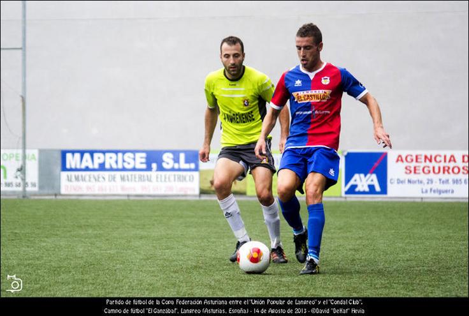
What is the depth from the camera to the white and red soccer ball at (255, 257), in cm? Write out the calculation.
Opposite edges: (237, 257), (270, 257)
True span across the view ≈ 27.0 cm
Span in the image = 270 − 237 = 33 px
Focal length ≈ 1470 px
Distance = focal length × true span ÷ span in the image = 1470 × 27.0 ÷ 33 = 1202.7 cm
